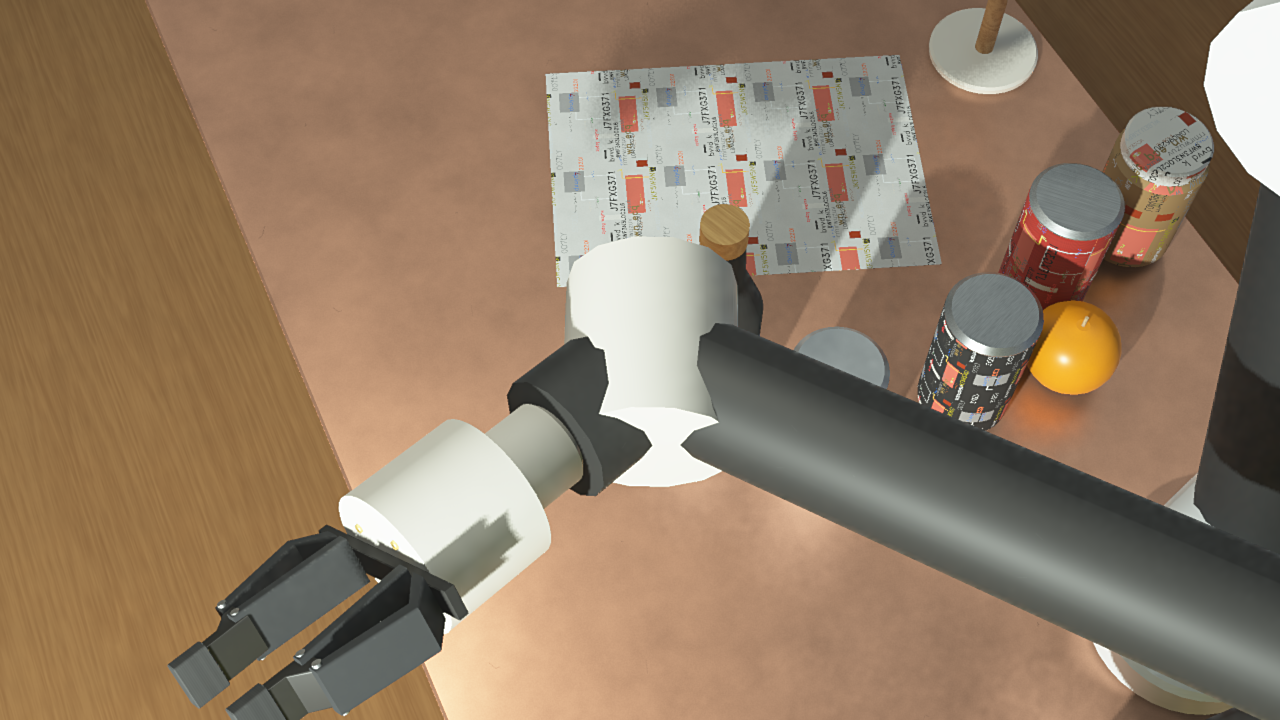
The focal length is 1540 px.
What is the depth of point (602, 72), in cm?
127.9
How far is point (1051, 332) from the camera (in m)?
1.09
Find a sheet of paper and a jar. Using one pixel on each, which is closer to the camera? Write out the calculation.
Sheet of paper: pixel (748, 151), depth ≈ 123.9 cm
Jar: pixel (1156, 180), depth ≈ 109.0 cm
Compare the depths: 109.0 < 123.9
Closer to the camera: jar
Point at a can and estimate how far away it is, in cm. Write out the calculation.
Location: (1064, 232)
Edges: (1020, 215), (1104, 255)
Size in pixels = √((1104 - 1020)² + (255 - 215)²) = 93 px
Actual size ≈ 6.4 cm
Depth = focal length × actual size / size in pixels = 1540 × 6.4 / 93 = 106.0 cm
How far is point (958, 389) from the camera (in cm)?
105.9
